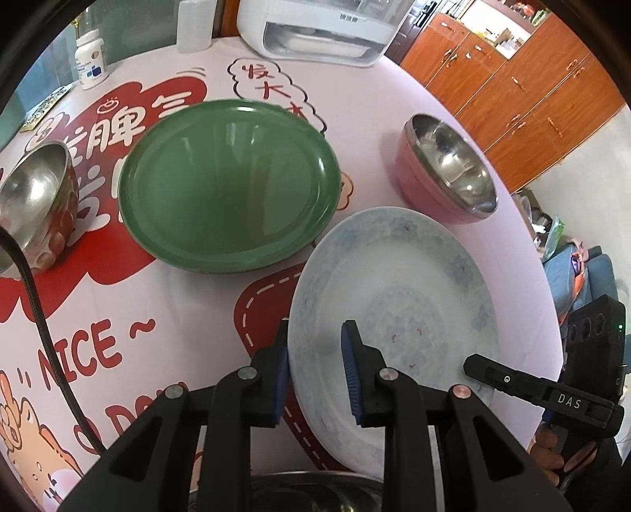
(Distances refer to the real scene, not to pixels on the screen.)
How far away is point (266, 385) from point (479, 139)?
188.4 centimetres

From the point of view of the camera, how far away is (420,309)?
0.165 m

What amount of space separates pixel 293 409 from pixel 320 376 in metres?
0.045

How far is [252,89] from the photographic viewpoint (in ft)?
0.753

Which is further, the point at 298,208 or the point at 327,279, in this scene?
the point at 298,208

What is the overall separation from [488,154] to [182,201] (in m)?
1.824

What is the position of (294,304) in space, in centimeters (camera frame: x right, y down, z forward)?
(-0.9, 1.7, 10.7)

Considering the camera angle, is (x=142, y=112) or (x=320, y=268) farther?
(x=142, y=112)

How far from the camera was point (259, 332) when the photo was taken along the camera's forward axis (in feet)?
0.489

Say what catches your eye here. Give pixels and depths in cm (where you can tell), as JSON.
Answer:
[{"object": "white pill bottle", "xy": [91, 59]}, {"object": "green plate", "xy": [228, 184], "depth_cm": 17.2}, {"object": "clear lid", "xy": [319, 31]}, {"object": "pale blue flowered plate", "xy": [398, 299], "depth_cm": 16.0}]

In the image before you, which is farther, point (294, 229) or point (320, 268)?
point (294, 229)

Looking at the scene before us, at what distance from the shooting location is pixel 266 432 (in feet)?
0.419

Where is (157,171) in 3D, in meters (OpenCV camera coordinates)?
(-0.123, -0.076, 0.151)

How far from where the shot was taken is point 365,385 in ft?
0.243

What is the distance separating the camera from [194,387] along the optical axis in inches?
4.90

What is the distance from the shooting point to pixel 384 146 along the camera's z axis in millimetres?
256

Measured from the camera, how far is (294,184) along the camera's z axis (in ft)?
0.611

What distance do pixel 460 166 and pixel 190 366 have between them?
0.307 m
